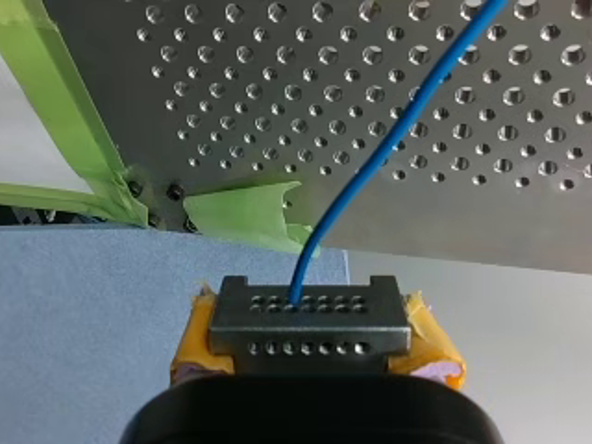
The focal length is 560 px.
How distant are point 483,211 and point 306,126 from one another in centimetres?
10.6

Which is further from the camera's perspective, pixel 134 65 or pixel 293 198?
pixel 293 198

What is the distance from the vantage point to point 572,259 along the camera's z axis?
31.0 cm

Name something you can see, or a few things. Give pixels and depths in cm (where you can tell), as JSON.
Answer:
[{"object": "blue cable", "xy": [383, 154]}, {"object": "perforated table", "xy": [550, 139], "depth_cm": 25.8}]

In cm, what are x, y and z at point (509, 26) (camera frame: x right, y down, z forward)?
(8.4, -7.7, 22.3)

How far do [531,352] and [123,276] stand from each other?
32.9 centimetres

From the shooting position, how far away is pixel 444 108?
25.8cm

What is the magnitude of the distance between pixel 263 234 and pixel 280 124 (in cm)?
7.6

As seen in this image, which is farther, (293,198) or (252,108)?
(293,198)

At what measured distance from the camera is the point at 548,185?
0.906ft

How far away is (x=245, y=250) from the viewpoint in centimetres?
39.8

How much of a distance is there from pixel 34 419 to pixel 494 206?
0.519 meters

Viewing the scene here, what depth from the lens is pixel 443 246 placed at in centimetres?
32.9

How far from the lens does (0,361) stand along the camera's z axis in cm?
51.2

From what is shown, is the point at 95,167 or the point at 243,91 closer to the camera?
the point at 243,91

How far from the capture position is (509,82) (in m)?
0.240

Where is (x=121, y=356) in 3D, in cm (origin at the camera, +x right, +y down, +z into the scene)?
(-15.6, 12.0, 49.5)

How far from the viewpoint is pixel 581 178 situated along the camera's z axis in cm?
26.8
